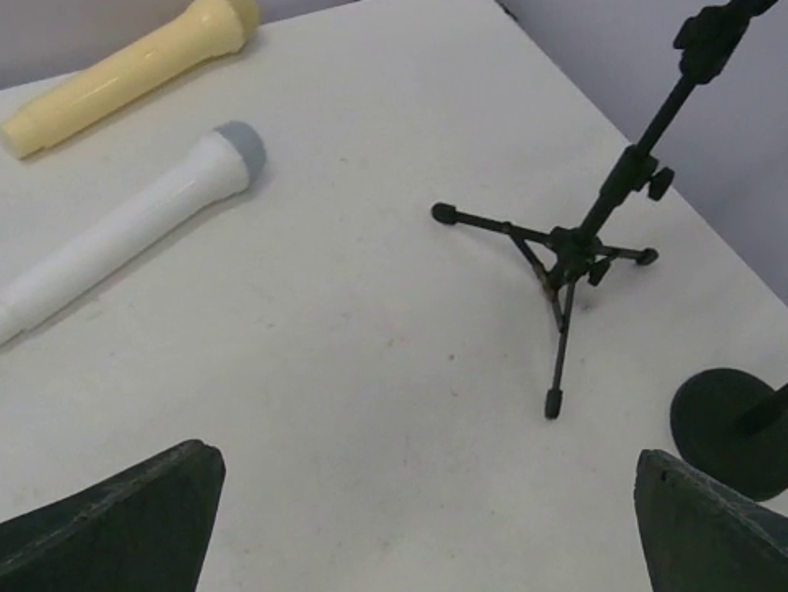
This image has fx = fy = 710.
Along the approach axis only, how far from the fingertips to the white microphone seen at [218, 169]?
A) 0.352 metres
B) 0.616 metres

A)

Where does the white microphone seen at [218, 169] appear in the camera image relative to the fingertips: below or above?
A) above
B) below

A)

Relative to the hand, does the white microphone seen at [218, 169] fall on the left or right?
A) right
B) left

B)

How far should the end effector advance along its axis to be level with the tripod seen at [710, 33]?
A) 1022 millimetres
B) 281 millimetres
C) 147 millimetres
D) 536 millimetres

B)

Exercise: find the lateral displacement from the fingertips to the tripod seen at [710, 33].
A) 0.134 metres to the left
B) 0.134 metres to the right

B)

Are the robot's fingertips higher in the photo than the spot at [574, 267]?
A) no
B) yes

A)

